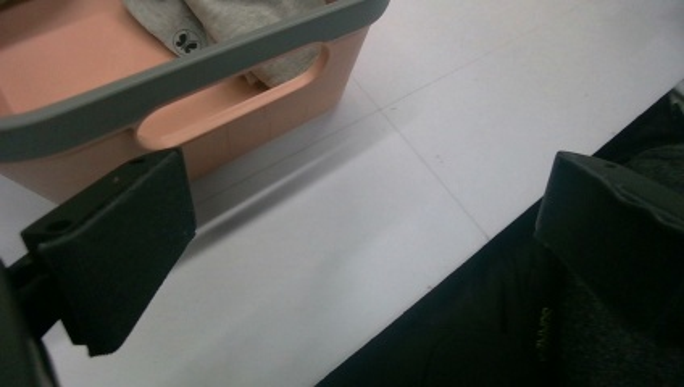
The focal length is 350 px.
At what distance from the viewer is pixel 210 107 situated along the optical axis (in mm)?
202

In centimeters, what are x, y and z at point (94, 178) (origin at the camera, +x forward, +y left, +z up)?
(12.1, 8.6, 0.5)

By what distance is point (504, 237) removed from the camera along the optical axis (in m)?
0.217

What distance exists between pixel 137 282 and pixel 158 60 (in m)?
0.187

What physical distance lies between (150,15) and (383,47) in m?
0.152

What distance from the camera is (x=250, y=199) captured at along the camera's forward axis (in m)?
0.189

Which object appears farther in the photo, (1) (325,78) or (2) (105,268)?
(1) (325,78)

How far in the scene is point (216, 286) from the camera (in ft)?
0.550

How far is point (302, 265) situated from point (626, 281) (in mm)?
137

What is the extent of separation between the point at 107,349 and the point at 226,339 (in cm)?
10.6

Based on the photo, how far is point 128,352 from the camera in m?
0.150

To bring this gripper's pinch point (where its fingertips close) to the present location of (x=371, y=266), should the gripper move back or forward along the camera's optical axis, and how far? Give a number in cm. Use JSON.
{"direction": "forward", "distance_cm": 7.8}

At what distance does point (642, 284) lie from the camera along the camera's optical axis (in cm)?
6.3

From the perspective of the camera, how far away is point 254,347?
0.160 meters

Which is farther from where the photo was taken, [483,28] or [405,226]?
[483,28]

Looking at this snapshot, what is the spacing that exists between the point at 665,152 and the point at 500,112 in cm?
12.9

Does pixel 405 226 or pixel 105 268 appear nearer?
pixel 105 268

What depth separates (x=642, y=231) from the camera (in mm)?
63

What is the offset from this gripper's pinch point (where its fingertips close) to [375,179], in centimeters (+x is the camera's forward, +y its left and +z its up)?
(10.1, -1.5, 0.4)

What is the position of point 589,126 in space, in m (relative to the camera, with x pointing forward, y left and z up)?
(0.262, -0.187, 0.051)

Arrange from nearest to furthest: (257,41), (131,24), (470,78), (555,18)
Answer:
(257,41) → (131,24) → (470,78) → (555,18)

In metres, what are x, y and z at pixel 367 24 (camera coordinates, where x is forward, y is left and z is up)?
(0.153, -0.011, 0.074)

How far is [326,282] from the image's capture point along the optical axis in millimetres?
178

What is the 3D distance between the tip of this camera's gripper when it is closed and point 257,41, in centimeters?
6.2

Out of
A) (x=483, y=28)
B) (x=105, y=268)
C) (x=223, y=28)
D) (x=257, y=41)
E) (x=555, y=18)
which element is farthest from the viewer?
(x=555, y=18)

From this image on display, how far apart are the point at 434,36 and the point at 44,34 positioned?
257mm

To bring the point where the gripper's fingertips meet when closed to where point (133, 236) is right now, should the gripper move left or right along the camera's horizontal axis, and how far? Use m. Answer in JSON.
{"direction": "left", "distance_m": 0.045}
